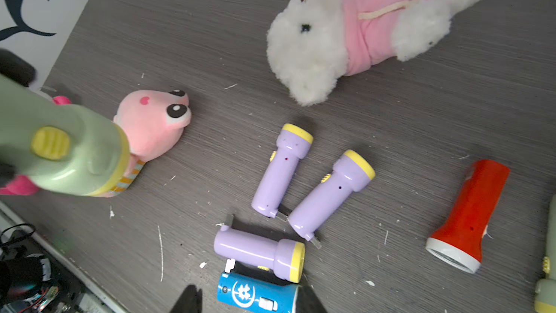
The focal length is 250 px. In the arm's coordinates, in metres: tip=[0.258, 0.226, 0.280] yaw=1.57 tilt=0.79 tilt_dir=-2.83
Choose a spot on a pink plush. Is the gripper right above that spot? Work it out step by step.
Pink plush: pixel (152, 120)
Where the gripper would land: (310, 249)
Gap right in the image ≈ -0.204 m
Gap up in the image ≈ 0.160 m
Image right, in the arm's axes = (cos(yaw), sin(yaw)) = (cos(1.57), sin(1.57)) = (0.001, 1.000)
Image up, in the arm's axes = (-sin(yaw), cos(yaw)) = (-1.000, 0.001)
Move = gap right × image right + gap up × image up = -0.204 × (0.001, 1.000) + 0.160 × (-1.000, 0.001) = (-0.160, -0.204) m
Target = tip + move = (0.258, 0.226) + (-0.160, -0.204) = (0.098, 0.022) m
Distance to move = √((-0.160)² + (-0.204)²) = 0.259 m
Lined up (within 0.02 m)? 0.259 ≥ 0.02, so no
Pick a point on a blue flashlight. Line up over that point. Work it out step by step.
Blue flashlight: pixel (257, 295)
Where the gripper would land: (310, 249)
Gap right in the image ≈ -0.065 m
Gap up in the image ≈ -0.050 m
Image right, in the arm's axes = (cos(yaw), sin(yaw)) = (cos(1.57), sin(1.57)) = (0.001, 1.000)
Image up, in the arm's axes = (-sin(yaw), cos(yaw)) = (-1.000, 0.001)
Move = gap right × image right + gap up × image up = -0.065 × (0.001, 1.000) + (-0.050) × (-1.000, 0.001) = (0.050, -0.065) m
Target = tip + move = (0.258, 0.226) + (0.050, -0.065) = (0.308, 0.161) m
Distance to move = √(0.050² + (-0.065)²) = 0.082 m
Lined up to begin with (within 0.02 m)? 0.082 ≥ 0.02, so no
